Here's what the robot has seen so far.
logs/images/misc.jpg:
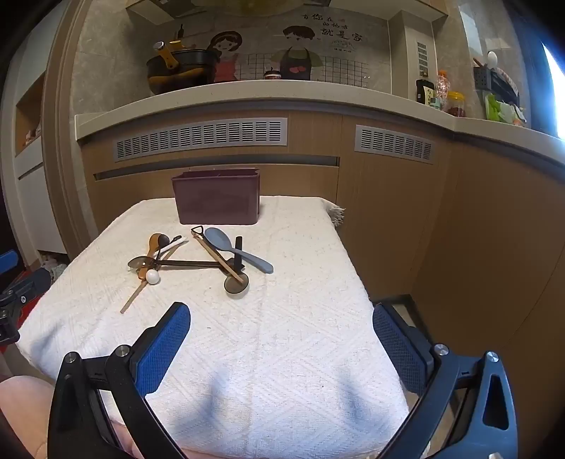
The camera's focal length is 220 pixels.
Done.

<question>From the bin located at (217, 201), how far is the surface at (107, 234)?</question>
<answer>294mm</answer>
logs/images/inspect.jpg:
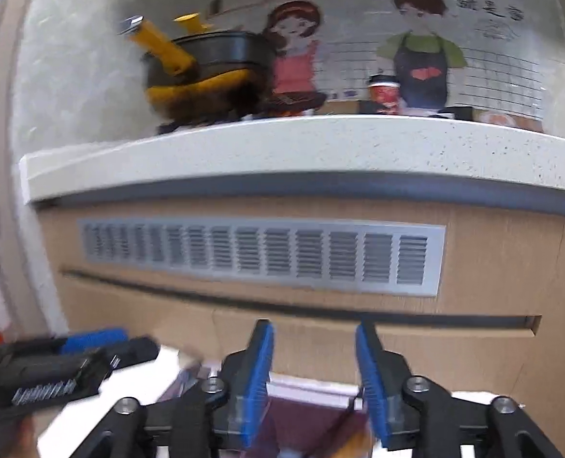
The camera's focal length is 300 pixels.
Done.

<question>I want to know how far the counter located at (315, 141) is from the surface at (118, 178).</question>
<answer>275mm</answer>
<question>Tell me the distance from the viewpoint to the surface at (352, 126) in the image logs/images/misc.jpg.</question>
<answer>523mm</answer>
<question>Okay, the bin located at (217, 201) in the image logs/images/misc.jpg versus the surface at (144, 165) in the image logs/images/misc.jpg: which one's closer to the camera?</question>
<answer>The bin located at (217, 201) in the image logs/images/misc.jpg</answer>
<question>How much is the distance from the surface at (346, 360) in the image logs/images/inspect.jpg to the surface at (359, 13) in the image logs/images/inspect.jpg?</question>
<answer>907mm</answer>
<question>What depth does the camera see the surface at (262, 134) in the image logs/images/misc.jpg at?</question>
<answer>543mm</answer>
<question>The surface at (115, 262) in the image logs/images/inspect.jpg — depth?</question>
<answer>445mm</answer>
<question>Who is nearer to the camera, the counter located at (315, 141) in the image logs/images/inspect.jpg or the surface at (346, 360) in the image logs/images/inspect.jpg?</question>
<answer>The counter located at (315, 141) in the image logs/images/inspect.jpg</answer>
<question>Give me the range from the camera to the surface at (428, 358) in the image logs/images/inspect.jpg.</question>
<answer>306mm</answer>
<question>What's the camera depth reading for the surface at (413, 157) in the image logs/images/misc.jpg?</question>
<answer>552mm</answer>
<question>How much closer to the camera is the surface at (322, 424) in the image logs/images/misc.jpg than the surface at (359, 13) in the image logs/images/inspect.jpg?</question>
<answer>572mm</answer>
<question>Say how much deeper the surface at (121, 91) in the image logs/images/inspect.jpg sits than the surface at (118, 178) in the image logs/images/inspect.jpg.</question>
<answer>372mm</answer>
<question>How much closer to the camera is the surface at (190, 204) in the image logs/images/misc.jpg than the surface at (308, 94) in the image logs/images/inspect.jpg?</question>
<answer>394mm</answer>
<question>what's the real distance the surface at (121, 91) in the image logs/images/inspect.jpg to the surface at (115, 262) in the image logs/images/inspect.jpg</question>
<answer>596mm</answer>
